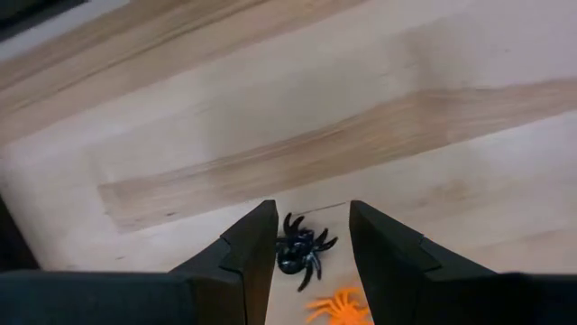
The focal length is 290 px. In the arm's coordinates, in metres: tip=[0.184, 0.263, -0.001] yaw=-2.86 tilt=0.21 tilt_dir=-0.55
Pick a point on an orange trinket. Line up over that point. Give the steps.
Orange trinket: pixel (341, 306)
Going straight down, the gripper lands at: (318, 209)
Offset right in the image ≈ 0.010 m
Offset up in the image ≈ -0.044 m
Image right, in the arm's axes = (cos(yaw), sin(yaw)) = (cos(-2.86), sin(-2.86)) = (-0.961, -0.278)
Image up, in the arm's axes = (-sin(yaw), cos(yaw)) = (0.278, -0.961)
Move = offset right × image right + offset up × image up = 0.010 × (-0.961, -0.278) + (-0.044) × (0.278, -0.961) = (-0.022, 0.040) m
Target = tip + move = (0.184, 0.263) + (-0.022, 0.040) = (0.162, 0.303) m
Length of the move = √((-0.022)² + 0.040²) = 0.046 m
Lined up before moving (within 0.02 m)? 0.046 ≥ 0.02, so no
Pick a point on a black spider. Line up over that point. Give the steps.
Black spider: pixel (301, 250)
Going straight down, the gripper lands at: (318, 209)
Offset right in the image ≈ -0.007 m
Offset up in the image ≈ -0.018 m
Image right, in the arm's axes = (cos(yaw), sin(yaw)) = (cos(-2.86), sin(-2.86)) = (-0.961, -0.278)
Image up, in the arm's axes = (-sin(yaw), cos(yaw)) = (0.278, -0.961)
Move = offset right × image right + offset up × image up = -0.007 × (-0.961, -0.278) + (-0.018) × (0.278, -0.961) = (0.002, 0.019) m
Target = tip + move = (0.184, 0.263) + (0.002, 0.019) = (0.186, 0.282) m
Length of the move = √(0.002² + 0.019²) = 0.019 m
Lined up before moving (within 0.02 m)? 0.019 < 0.02, so yes
